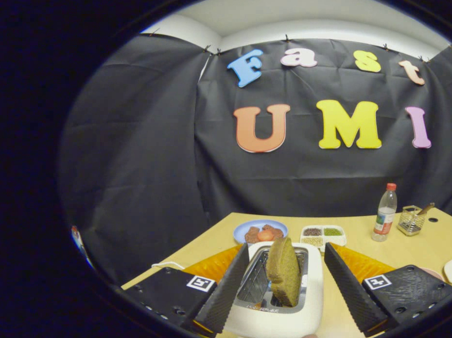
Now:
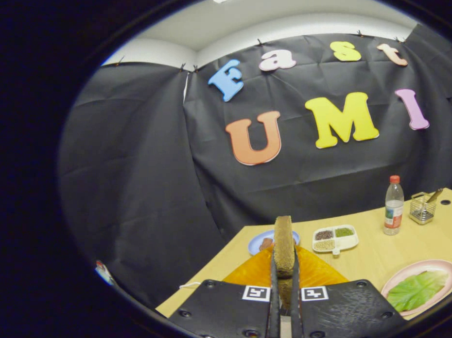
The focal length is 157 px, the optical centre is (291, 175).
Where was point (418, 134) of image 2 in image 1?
[418, 152]
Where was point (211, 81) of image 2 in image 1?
[230, 65]
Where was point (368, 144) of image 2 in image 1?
[369, 153]
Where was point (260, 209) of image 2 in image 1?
[251, 198]
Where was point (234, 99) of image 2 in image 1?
[248, 86]
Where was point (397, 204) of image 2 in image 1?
[390, 211]
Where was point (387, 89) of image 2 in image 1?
[398, 104]
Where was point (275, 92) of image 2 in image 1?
[290, 87]
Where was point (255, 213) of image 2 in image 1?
[245, 200]
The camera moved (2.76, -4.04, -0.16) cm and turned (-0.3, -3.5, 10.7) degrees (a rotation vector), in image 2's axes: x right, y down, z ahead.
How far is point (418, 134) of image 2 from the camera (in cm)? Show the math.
In image 1: (418, 152)
Lens distortion: too large to triangulate
Estimated depth ~ 67.6 cm
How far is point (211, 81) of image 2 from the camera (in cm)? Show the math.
In image 1: (230, 65)
Lens distortion: too large to triangulate
Estimated depth ~ 77.3 cm
